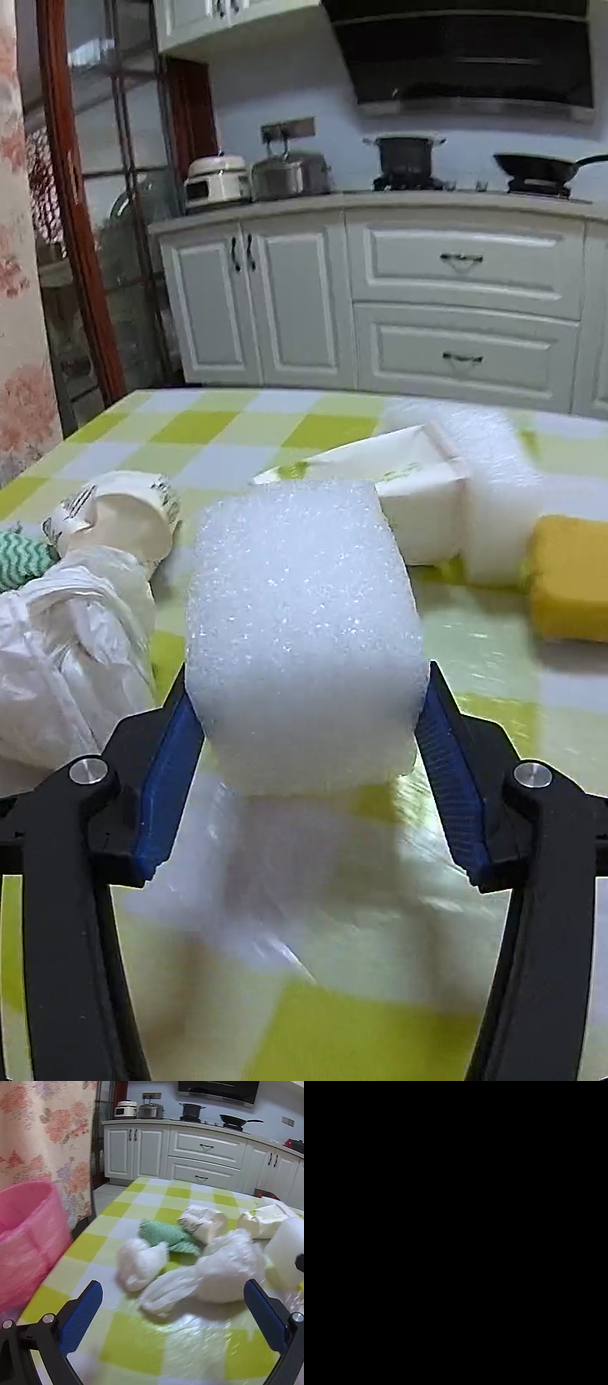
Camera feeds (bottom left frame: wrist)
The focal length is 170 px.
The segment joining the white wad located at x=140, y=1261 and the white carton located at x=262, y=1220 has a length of 19.7 cm.
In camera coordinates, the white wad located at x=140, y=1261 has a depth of 17.5 cm.
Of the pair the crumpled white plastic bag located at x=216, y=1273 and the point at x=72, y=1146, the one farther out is the point at x=72, y=1146.
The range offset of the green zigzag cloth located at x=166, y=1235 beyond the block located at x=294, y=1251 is 7.3 cm.
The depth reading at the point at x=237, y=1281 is 14.6 cm.
